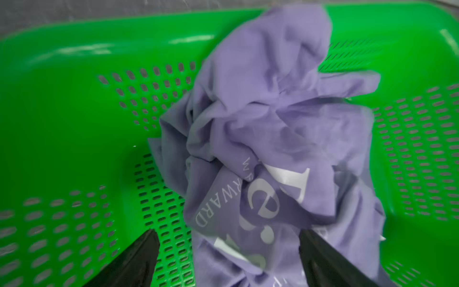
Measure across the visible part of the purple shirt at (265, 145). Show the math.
True span ≈ 24.1 cm
Edge pixels: (151, 149), (370, 143)
Span in the image = √((370 − 151)² + (149 − 143)²) = 219 px
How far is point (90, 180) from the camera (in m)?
0.120
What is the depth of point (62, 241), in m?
0.100
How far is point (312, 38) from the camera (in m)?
0.095
